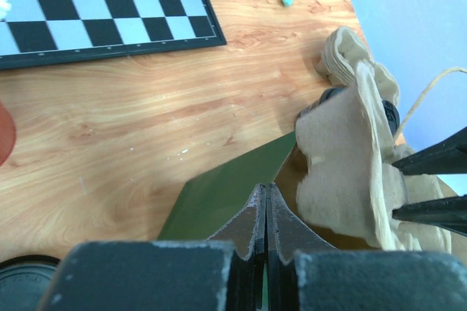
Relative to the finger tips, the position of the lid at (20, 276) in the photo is lower.
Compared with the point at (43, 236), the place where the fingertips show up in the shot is higher.
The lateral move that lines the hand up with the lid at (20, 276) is 214 millimetres left.
